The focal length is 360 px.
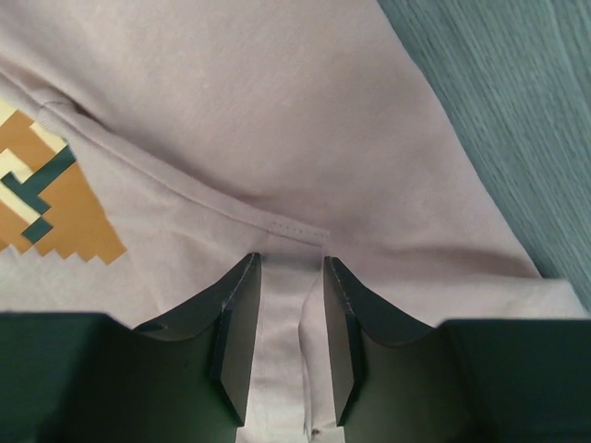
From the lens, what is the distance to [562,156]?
16.3cm

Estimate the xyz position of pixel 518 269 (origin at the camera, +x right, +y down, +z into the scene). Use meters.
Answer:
(0.111, 0.024, 0.179)

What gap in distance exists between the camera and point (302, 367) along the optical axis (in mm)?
184

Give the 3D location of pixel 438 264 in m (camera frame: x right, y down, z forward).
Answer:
(0.068, 0.021, 0.174)

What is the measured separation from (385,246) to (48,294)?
0.167m

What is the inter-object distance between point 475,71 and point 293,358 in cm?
15.5

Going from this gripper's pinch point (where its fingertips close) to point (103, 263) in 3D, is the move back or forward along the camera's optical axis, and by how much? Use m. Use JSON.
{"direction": "forward", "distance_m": 0.023}

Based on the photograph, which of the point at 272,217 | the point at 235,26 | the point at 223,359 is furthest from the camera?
the point at 272,217

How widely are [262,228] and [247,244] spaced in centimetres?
1.0

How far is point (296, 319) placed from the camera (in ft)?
0.578

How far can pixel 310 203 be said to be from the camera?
0.532 ft

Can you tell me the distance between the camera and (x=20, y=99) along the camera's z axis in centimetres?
13.9

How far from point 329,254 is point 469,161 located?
7.5 cm

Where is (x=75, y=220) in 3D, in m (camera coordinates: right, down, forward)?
(-0.101, 0.000, 0.164)

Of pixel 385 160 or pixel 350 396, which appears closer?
pixel 350 396

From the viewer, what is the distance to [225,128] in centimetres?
15.0

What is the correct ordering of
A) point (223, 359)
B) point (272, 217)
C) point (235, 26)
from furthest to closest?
point (272, 217)
point (235, 26)
point (223, 359)

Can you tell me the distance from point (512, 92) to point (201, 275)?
15.7cm

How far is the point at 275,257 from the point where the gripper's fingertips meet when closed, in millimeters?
16

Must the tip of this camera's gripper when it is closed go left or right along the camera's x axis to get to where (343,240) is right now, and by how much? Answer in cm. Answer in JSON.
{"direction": "right", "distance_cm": 2.5}

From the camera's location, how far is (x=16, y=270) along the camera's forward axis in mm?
172

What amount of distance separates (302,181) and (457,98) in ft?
0.244

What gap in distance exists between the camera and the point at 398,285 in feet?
0.565

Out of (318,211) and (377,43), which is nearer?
(377,43)

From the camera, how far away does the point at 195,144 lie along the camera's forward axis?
15.1 cm

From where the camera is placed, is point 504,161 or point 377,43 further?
point 504,161

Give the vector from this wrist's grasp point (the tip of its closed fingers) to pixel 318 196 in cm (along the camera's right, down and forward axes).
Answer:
(1.2, -2.9, 1.2)
